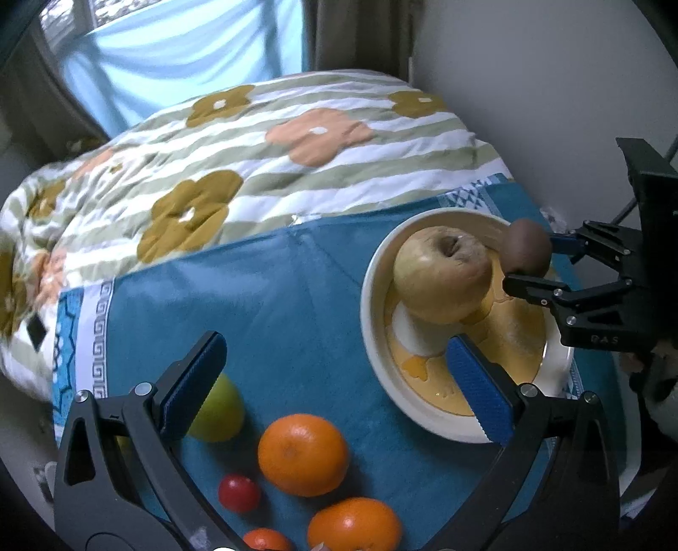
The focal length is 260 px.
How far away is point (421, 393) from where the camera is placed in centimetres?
16.2

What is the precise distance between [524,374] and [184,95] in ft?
5.126

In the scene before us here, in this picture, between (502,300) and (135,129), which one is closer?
(502,300)

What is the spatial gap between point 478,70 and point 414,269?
977mm

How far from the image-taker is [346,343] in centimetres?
19.1

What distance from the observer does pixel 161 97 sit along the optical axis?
915 mm

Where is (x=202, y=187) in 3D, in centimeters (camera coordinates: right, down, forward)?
(-32.2, -16.7, 54.2)

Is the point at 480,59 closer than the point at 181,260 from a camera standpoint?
No

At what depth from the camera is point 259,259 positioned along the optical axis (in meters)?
0.232

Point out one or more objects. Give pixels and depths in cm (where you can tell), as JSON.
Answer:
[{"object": "green apple", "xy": [220, 409], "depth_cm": 12.9}, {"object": "small red fruit", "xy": [238, 493]}, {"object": "blue cloth", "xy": [280, 293], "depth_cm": 21.4}]

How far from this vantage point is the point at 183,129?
720 mm

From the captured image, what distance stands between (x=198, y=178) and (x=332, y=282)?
526 mm

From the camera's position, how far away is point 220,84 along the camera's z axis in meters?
1.014

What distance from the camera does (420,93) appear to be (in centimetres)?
80.4

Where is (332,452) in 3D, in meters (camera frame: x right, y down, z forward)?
(-0.003, 0.110, 0.118)

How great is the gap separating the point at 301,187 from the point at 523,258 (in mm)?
481

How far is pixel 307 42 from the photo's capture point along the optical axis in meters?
0.922

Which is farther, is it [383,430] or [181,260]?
[181,260]
